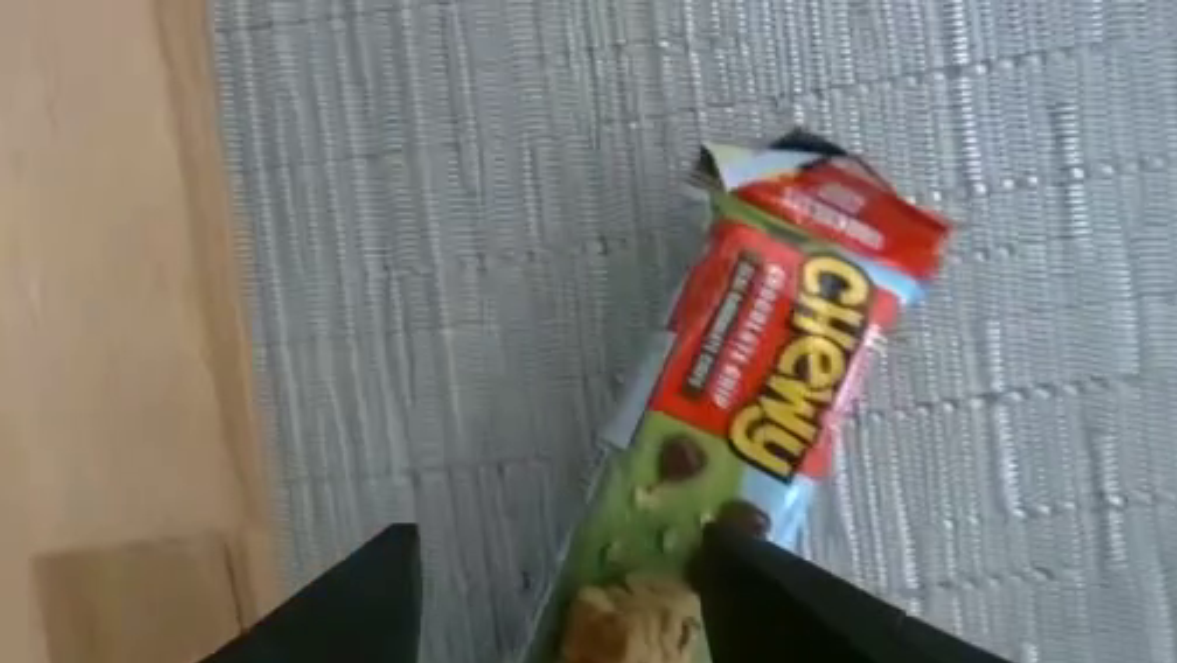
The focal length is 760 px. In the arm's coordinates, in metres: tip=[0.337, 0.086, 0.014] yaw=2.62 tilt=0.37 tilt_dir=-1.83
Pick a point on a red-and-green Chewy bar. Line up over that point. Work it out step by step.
Red-and-green Chewy bar: pixel (722, 477)
Spot straight below the gripper: (557, 540)
Gap right in the image ≈ 0.024 m
Gap up in the image ≈ 0.010 m
Image right, in the arm's axes = (cos(yaw), sin(yaw)) = (cos(2.62), sin(2.62)) = (-0.867, 0.498)
Image up, in the arm's axes = (-sin(yaw), cos(yaw)) = (-0.498, -0.867)
Move = gap right · image right + gap up · image up = 0.024 · (-0.867, 0.498) + 0.010 · (-0.498, -0.867) = (-0.026, 0.003) m
Target = tip + move = (0.337, 0.086) + (-0.026, 0.003) = (0.311, 0.089) m
Length of the move = √((-0.026)² + 0.003²) = 0.026 m
Lined up before moving (within 0.02 m)? 0.026 ≥ 0.02, so no
